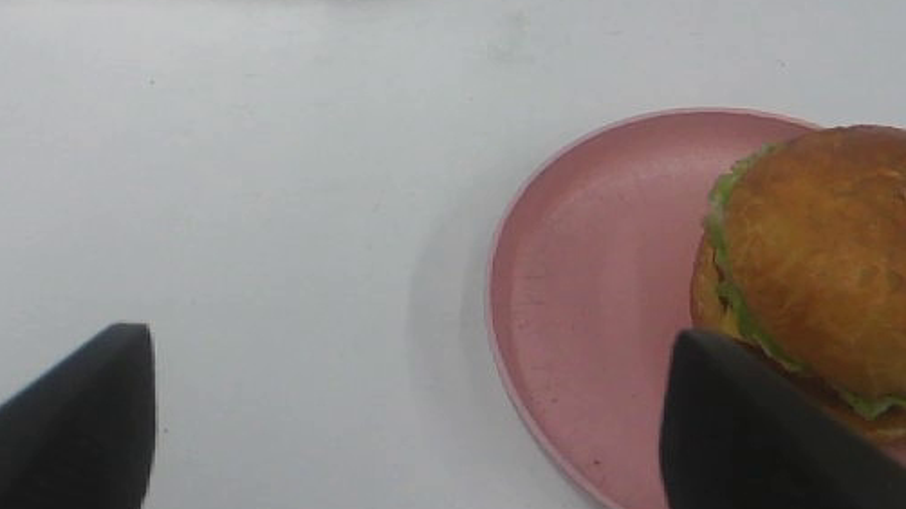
Operator: In the photo, does the burger appear to the left of the hand? (yes/no)
Robot: No
Operator: How far in the gripper's pointing direction does the burger lie beyond the fingertips? No need to be exact.
Robot: 6 inches
Operator: Does the hand's line of travel pass the pink plate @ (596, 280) at a distance of 2 inches or less? (yes/no)
Robot: No
Operator: How far is the pink plate from me, looking through this camera? No need to be exact.
Robot: 16 inches
